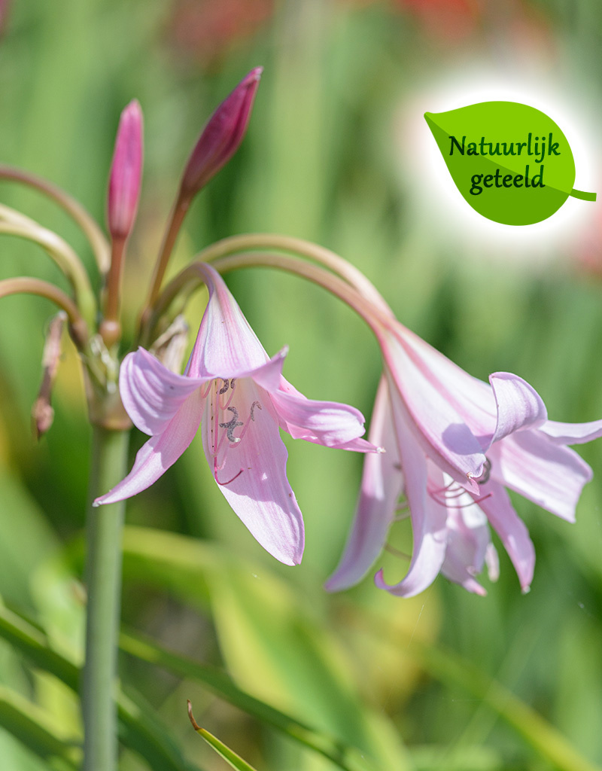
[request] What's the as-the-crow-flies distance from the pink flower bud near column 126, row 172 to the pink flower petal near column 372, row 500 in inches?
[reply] Close to 5.7 inches.
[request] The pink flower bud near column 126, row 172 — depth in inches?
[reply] It's 15.3 inches away.
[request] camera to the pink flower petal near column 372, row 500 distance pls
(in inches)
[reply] About 15.8 inches.
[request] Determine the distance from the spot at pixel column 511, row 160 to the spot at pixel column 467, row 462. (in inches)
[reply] That's roughly 4.3 inches.
